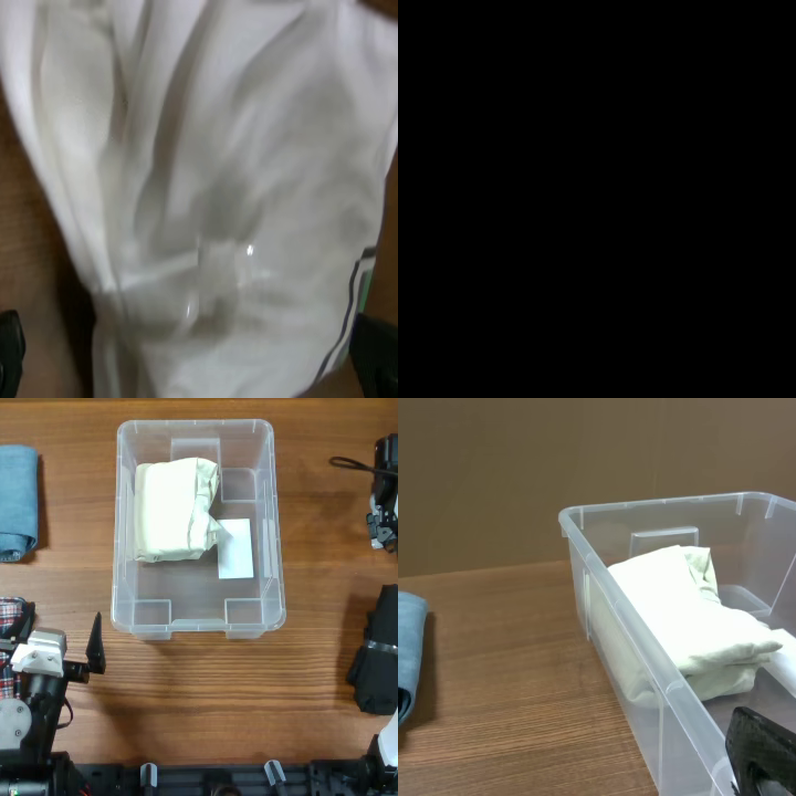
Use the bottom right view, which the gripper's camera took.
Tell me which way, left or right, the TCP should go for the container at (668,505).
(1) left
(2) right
2
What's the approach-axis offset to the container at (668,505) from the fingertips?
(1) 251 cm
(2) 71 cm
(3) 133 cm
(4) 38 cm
4
